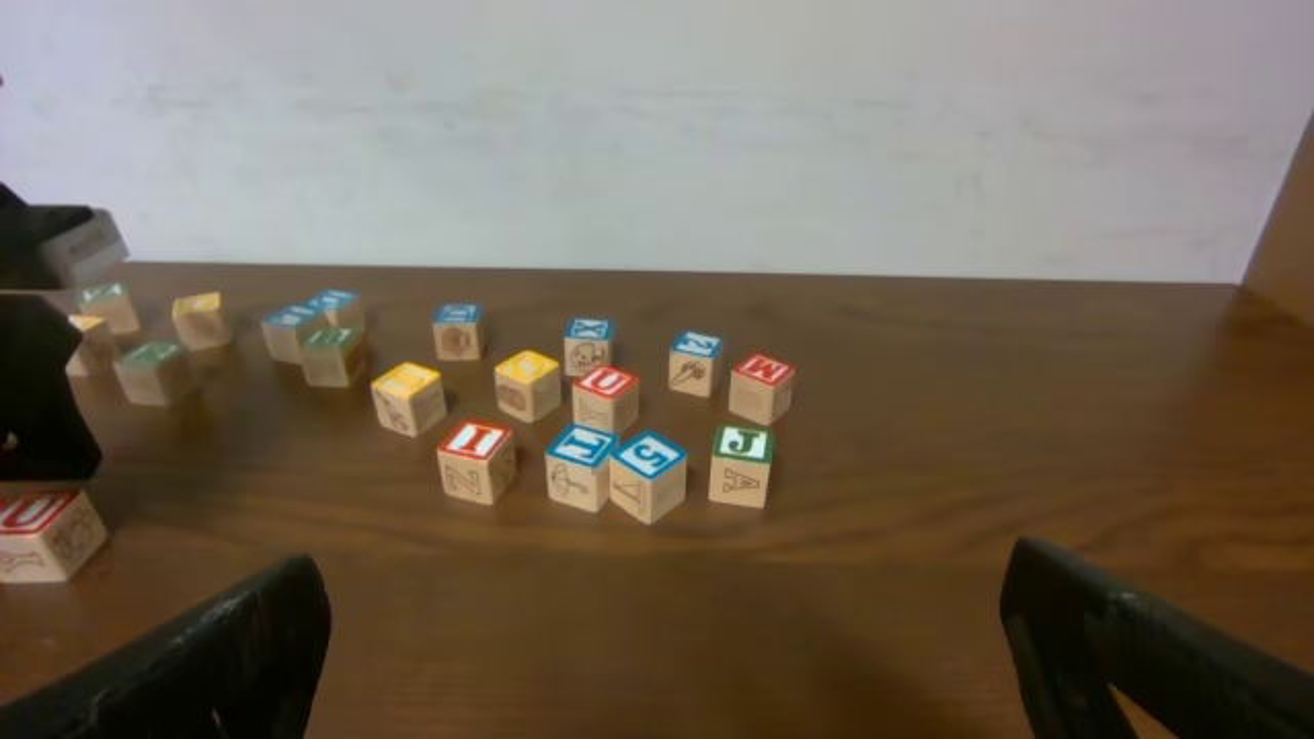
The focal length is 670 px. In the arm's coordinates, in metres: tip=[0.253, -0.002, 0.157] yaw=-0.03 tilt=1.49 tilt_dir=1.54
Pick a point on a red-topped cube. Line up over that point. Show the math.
Red-topped cube: at (42, 530)
Spot straight below the gripper: below the picture
Error right in the picture ≈ -0.267 m
Error up in the picture ≈ 0.149 m
Picture right, in the arm's axes = (cos(yaw), sin(yaw)) = (cos(-0.03), sin(-0.03)) = (1.000, -0.030)
Picture up, in the arm's axes = (-sin(yaw), cos(yaw)) = (0.030, 1.000)
Move = error right * picture right + error up * picture up = -0.267 * (1.000, -0.030) + 0.149 * (0.030, 1.000) = (-0.263, 0.157) m
New position = tip + move = (0.253, -0.002) + (-0.263, 0.157) = (-0.010, 0.155) m
Length of the move = sqrt((-0.263)^2 + 0.157^2) = 0.306 m
Lined up already (within 0.02 m)? 0.306 >= 0.02, so no
